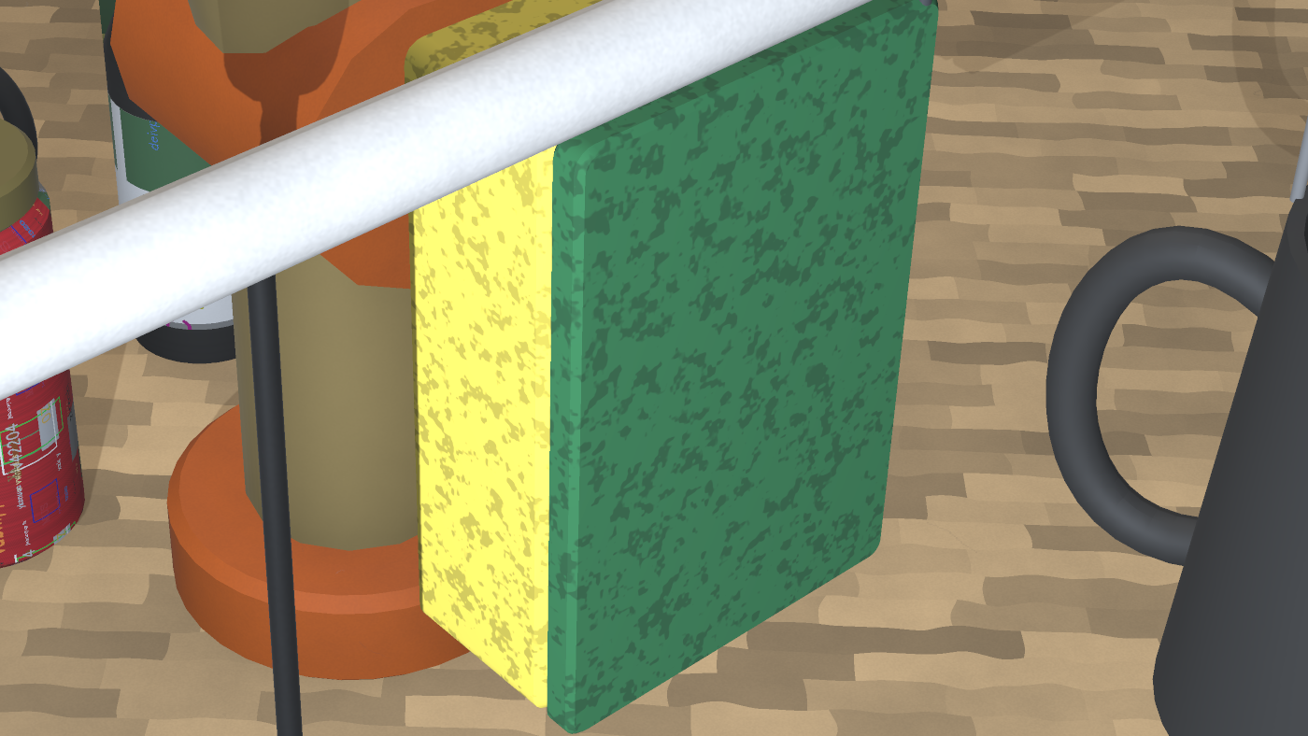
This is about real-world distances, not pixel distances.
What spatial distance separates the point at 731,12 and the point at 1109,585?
0.575 metres

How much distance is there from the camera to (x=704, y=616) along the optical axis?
391 mm

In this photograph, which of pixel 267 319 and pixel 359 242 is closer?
pixel 267 319

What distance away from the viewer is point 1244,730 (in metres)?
0.491

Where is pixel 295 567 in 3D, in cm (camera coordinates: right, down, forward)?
(-10.9, 6.1, 80.4)

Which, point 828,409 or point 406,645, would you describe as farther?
point 406,645

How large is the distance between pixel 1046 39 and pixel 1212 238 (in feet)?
2.258

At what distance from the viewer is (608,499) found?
0.360 m

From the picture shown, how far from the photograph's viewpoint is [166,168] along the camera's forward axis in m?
0.893

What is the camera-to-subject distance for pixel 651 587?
14.85 inches

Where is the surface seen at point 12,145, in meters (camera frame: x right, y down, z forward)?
(-0.192, -0.067, 0.792)

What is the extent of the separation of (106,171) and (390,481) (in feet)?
0.978

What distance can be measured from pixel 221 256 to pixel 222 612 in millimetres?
548

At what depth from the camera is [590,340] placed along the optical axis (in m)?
0.340

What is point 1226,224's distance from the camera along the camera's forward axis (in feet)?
3.410

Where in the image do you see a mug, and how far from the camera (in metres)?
(1251, 493), 0.471 metres

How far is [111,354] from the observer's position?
944 mm

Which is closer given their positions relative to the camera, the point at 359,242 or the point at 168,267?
the point at 168,267
